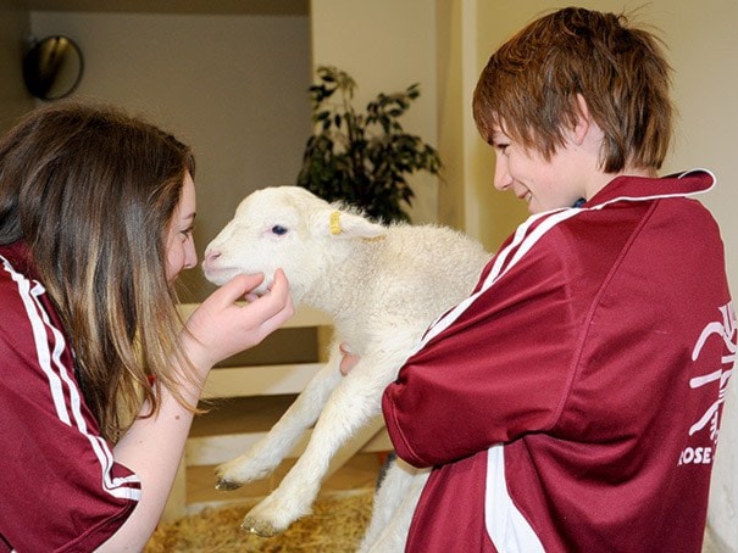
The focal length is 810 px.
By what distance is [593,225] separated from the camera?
38.9 inches

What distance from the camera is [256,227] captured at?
62.1 inches

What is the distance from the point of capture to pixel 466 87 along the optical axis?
12.8 ft

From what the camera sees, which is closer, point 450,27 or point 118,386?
point 118,386

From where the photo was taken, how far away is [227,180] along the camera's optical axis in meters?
6.44

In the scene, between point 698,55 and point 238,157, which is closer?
point 698,55

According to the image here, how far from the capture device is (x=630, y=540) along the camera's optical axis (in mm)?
1018

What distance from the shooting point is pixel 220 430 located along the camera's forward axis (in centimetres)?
522

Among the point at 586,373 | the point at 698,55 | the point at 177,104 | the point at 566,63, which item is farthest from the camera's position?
the point at 177,104

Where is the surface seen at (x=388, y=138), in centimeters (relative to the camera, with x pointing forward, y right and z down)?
(419, 10, -72)

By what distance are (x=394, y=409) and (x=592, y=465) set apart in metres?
0.27

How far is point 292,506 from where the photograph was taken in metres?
1.33

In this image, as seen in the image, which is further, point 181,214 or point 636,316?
point 181,214

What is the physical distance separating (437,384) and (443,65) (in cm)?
359

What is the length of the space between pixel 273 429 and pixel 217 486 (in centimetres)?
15

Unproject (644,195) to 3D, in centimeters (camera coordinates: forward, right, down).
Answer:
(104, 35, -10)

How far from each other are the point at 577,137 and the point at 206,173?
5.55m

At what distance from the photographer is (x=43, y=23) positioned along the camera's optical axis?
6196 millimetres

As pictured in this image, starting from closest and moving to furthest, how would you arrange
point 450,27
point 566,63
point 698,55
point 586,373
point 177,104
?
point 586,373 → point 566,63 → point 698,55 → point 450,27 → point 177,104

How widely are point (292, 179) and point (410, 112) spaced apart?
7.01 ft

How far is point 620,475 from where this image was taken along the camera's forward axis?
1003 mm

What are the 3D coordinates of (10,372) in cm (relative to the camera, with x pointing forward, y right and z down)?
(89, -40, 11)

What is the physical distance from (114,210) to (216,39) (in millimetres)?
5677
